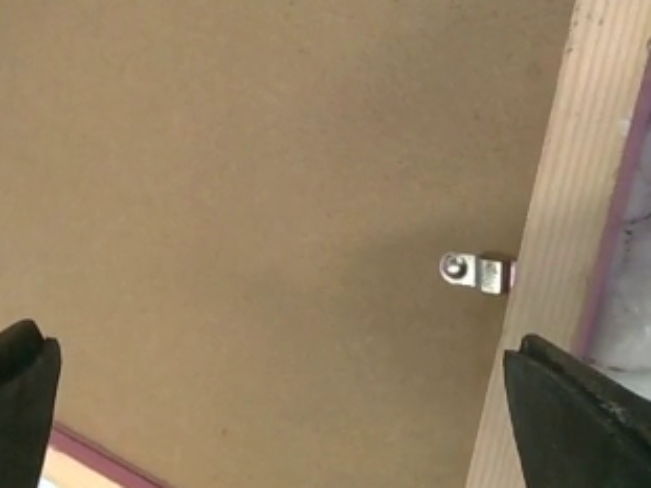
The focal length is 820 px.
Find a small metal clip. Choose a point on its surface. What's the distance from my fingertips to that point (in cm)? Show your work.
Where the fingertips would meet: at (277, 354), depth ≈ 14.9 cm
Small metal clip: at (486, 273), depth ≈ 18.1 cm
Ahead = object depth - fingertip depth = 18.1 - 14.9 = 3.2 cm
Right of the fingertips ≈ 4.5 cm
Down from the fingertips ≈ -1.4 cm
Total distance = sqrt(ahead^2 + right^2 + down^2) = sqrt(3.2^2 + 4.5^2 + (-1.4)^2) = 5.7 cm
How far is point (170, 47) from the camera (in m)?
0.21
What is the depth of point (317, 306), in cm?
21.1
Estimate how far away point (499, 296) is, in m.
0.18
